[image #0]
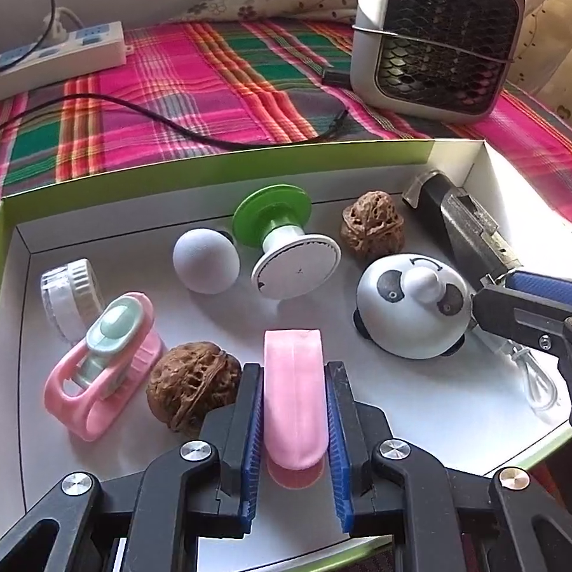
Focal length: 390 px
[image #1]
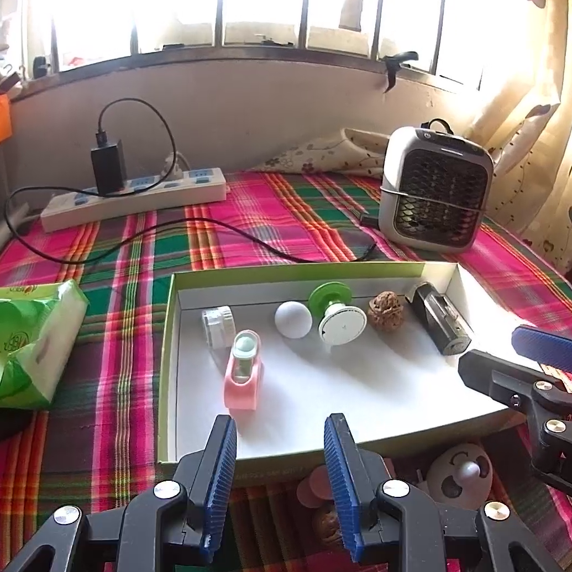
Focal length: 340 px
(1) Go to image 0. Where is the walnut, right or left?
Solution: left
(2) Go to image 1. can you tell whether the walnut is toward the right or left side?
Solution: right
